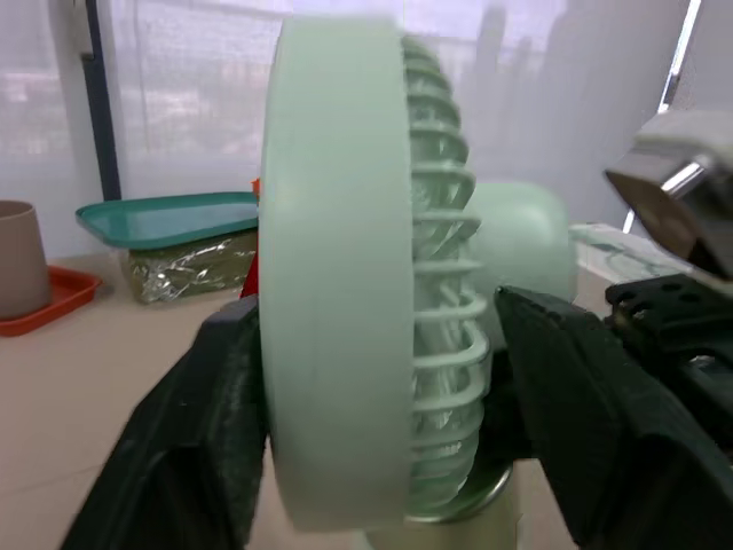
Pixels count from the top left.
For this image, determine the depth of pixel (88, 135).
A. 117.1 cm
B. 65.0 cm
B
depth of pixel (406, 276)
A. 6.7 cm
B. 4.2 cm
A
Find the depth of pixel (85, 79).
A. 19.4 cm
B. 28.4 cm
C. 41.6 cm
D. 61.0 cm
D
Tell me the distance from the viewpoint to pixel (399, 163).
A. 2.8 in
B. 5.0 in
A
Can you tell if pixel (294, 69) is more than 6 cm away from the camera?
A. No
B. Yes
B
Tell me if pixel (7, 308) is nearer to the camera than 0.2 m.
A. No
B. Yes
A
